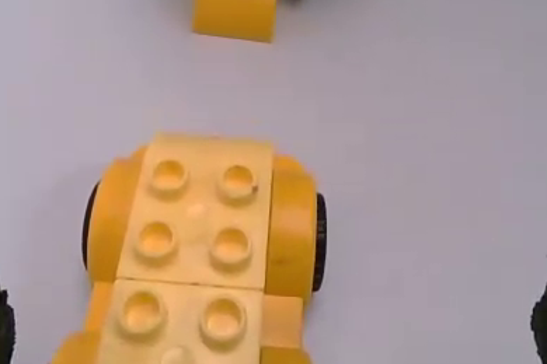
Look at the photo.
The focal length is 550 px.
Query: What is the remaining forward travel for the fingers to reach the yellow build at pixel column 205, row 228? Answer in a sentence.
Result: That'd be 2.9 centimeters.
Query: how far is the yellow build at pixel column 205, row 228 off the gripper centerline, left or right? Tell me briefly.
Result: 1.4 centimeters to the left, approximately.
